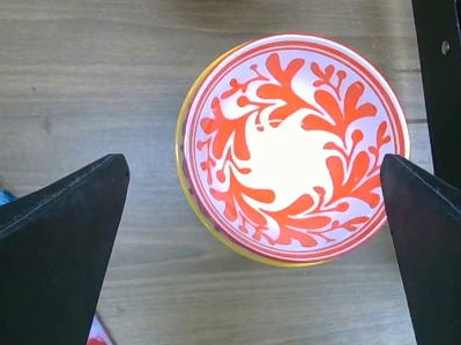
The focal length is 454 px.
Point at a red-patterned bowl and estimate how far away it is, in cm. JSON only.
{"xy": [292, 145], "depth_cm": 27.0}
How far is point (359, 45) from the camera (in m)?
0.331
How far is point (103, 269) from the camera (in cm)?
13.0
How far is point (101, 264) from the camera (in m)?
0.128
